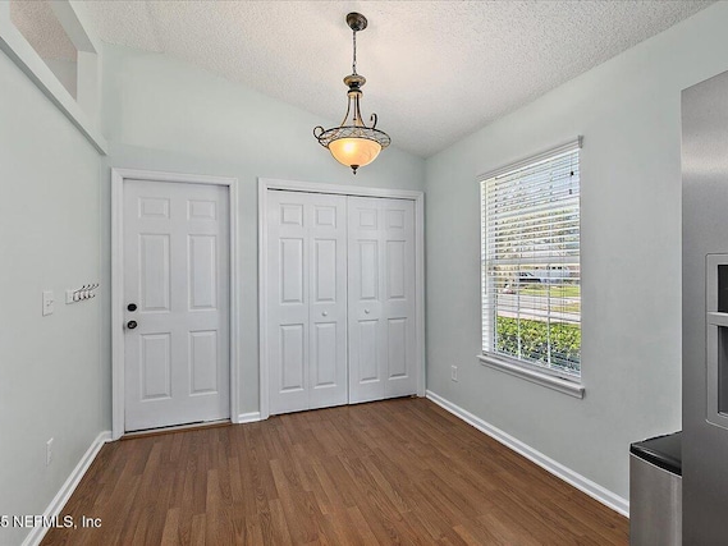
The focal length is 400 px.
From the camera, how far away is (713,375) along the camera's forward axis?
1.04 m

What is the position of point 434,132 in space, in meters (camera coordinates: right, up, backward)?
(0.60, 1.20, -3.46)

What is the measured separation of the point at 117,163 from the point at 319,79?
1.68m

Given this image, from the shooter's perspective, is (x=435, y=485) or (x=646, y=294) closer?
(x=646, y=294)

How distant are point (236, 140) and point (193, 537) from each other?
2.85m

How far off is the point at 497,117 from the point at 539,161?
572 millimetres

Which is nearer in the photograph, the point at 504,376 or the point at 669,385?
the point at 669,385

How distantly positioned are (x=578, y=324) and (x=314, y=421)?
2.23 meters

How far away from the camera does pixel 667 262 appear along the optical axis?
6.22 feet

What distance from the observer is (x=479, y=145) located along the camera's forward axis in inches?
127

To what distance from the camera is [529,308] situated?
2798 mm

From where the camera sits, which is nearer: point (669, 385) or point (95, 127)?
point (669, 385)

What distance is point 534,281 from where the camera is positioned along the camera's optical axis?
275 centimetres

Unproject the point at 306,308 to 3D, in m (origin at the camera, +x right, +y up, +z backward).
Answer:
(-0.52, -0.33, -3.70)

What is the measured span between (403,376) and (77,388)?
8.78 ft

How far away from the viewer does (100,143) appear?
2925mm

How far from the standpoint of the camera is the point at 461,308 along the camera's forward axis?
3509 millimetres

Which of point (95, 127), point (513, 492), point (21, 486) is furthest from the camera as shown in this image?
point (95, 127)

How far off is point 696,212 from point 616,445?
62.8 inches

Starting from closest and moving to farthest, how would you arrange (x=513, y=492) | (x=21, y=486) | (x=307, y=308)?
(x=21, y=486) → (x=513, y=492) → (x=307, y=308)

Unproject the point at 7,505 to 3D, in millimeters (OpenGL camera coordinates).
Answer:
(-1462, -955, -1681)

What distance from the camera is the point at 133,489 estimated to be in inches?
95.1

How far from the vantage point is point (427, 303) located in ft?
13.3
